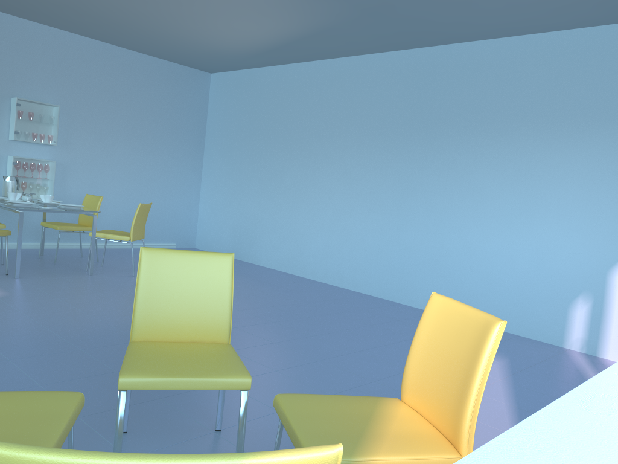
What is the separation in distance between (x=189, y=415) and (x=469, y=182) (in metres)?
3.38

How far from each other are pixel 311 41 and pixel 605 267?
11.3 feet

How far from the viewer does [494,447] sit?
0.55 m

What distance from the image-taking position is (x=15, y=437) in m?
1.13

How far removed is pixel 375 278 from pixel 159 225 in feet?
11.0

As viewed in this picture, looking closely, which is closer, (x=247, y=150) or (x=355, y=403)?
(x=355, y=403)

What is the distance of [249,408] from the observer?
2.33 metres

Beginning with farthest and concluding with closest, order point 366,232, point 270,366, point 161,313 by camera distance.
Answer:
point 366,232, point 270,366, point 161,313

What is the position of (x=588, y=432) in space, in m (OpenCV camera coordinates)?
(0.32, 0.23, 0.62)

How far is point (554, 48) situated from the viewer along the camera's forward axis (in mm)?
4403

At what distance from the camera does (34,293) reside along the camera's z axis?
398 centimetres

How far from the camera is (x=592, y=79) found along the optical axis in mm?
4171

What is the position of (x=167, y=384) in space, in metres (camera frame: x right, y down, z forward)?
(-0.41, 0.44, 1.56)

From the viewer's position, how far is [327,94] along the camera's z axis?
603 cm

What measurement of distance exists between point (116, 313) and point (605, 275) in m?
3.50

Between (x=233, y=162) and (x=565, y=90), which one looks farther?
(x=233, y=162)

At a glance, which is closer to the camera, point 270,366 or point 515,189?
point 270,366

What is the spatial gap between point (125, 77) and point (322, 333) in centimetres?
461

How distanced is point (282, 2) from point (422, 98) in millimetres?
1636

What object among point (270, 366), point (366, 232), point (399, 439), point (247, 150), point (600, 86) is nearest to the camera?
point (399, 439)

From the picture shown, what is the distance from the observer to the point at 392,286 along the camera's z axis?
17.1ft

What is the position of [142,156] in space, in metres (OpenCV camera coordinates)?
(-2.17, -0.98, 6.99)

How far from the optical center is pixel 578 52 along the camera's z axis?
4275 millimetres
